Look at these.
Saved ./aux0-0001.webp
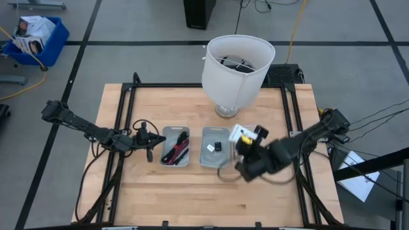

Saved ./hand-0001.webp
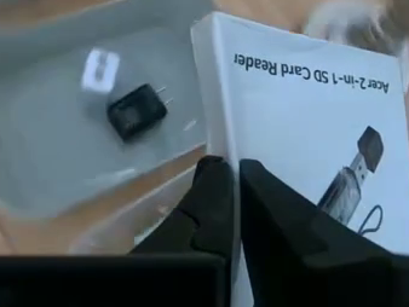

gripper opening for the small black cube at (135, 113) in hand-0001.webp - 46 millimetres
